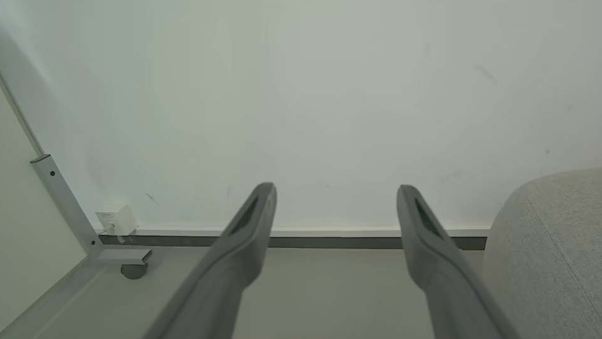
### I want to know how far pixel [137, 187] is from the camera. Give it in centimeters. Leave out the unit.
95.5

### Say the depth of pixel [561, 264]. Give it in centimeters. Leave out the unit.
27.1

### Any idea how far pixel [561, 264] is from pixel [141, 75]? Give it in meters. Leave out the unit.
0.868

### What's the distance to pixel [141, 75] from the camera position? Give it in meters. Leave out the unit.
0.771

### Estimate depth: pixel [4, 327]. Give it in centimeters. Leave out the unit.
72.1

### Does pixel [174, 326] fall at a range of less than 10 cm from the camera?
yep

